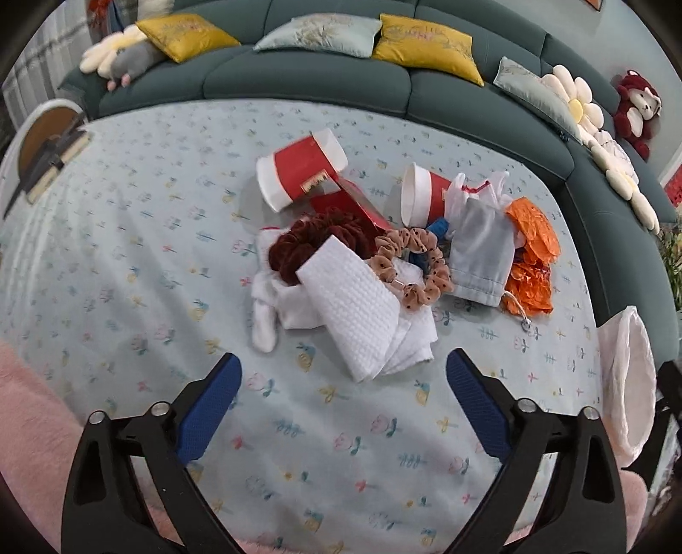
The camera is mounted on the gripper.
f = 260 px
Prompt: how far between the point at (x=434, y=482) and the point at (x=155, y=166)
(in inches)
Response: roughly 19.1 in

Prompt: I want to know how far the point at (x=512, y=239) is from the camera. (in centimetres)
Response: roughly 21.7 cm

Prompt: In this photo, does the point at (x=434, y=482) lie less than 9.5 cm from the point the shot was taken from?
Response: no

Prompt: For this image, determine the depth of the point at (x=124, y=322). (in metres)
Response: roughly 0.181 m

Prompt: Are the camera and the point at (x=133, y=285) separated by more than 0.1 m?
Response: yes

